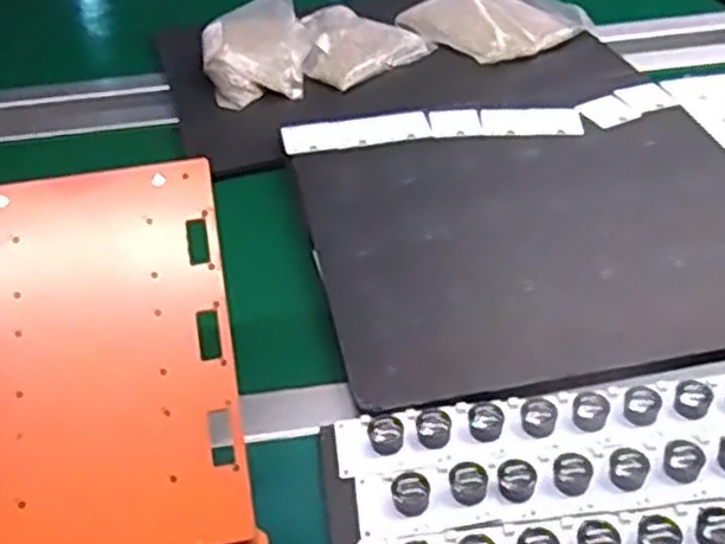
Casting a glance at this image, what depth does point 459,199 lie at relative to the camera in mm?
709

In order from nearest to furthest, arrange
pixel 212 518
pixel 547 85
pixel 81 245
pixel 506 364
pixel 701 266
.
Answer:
1. pixel 212 518
2. pixel 81 245
3. pixel 506 364
4. pixel 701 266
5. pixel 547 85

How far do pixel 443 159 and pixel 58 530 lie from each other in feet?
1.546

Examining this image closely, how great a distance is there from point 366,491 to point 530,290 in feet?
0.686

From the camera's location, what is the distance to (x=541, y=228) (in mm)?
681

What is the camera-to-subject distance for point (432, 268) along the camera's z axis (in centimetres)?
64.3

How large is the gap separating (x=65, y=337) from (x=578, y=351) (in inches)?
13.34

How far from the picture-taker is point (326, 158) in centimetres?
76.2

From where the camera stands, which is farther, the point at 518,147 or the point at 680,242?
the point at 518,147

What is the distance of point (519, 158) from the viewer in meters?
0.759

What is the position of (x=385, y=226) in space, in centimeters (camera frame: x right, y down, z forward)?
(1.9, -3.7, 68.1)

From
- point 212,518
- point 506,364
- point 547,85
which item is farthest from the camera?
point 547,85

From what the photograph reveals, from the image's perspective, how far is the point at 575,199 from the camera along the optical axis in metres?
0.707

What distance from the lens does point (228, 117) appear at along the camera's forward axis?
2.805ft

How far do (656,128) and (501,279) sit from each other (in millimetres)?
268

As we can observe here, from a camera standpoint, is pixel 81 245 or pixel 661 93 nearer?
pixel 81 245

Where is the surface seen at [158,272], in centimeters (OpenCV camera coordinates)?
(-12.2, 0.0, 48.6)

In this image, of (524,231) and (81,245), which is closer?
(81,245)

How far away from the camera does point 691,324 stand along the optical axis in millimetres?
590

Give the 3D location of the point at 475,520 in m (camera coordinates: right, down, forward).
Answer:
(0.066, 0.144, 0.484)

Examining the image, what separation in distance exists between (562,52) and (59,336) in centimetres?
67.1

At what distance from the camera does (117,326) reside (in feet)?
1.549

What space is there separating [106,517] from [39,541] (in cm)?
3.5
